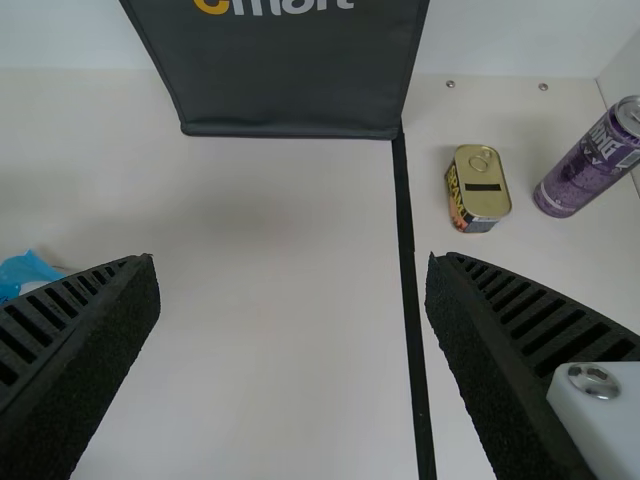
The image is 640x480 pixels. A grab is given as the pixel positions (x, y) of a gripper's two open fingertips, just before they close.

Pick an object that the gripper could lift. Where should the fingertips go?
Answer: [[444, 207], [505, 219]]

